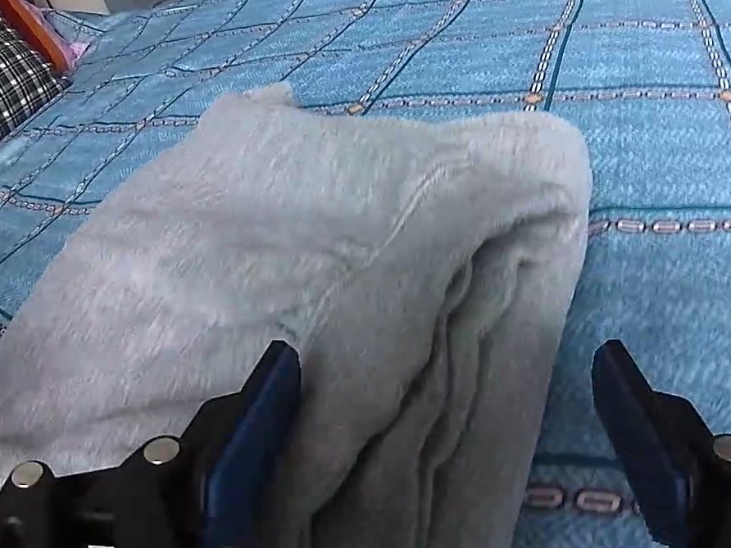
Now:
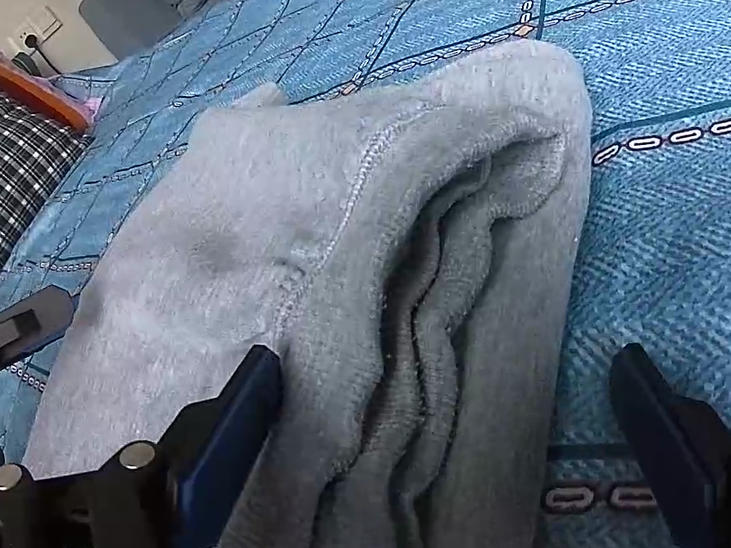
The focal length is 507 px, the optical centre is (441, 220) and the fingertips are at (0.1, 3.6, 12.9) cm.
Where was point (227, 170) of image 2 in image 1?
[250, 158]
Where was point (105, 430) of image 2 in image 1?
[84, 380]
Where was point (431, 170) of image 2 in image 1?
[483, 217]
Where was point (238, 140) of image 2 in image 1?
[264, 133]
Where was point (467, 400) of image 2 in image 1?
[481, 399]
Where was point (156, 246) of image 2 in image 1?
[173, 212]
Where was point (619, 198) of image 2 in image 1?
[605, 268]
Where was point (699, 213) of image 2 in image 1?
[672, 291]
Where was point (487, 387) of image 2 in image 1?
[496, 390]
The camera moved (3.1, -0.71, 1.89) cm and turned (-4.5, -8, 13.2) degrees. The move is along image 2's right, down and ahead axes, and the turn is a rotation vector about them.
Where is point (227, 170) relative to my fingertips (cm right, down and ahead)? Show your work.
Same point in image 1: (250, 158)
Lens distortion: noticeable, but triangulation still works here
Corrected for the turn = (250, 158) rotated by (4.5, 8, -13.2) degrees = (312, 157)
Shift in x = 312 − 227 = 85 px
Pixels from centre = 312 − 441 = -129 px
Depth = (focal length × move right − pixels from centre × move ahead) / shift = (507 × 3.1 − (-129) × 1.89) / 85 = (1571.7 − (-243.81)) / 85 = 1815.51 / 85 = 21.4 cm
Right of the camera ≈ -9.7 cm
Down from the camera ≈ -2.2 cm
Offset = (right, down, depth) − fingertips = (-9.7, -2.2, 21.4) − (0.1, 3.6, 12.9) = (-9.8, -5.8, 8.5) cm
Would closing now pinch that exact spot? no
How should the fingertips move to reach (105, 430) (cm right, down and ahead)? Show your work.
Same point in image 1: (84, 380)
Lens distortion: too large to triangulate
Depth ≈ 14.3 cm
Right of the camera ≈ -12.3 cm
Down from the camera ≈ 7.7 cm
Offset = (right, down, depth) − fingertips = (-12.3, 7.7, 14.3) − (0.1, 3.6, 12.9) = (-12.4, 4.1, 1.4) cm
Would closing now pinch that exact spot? no
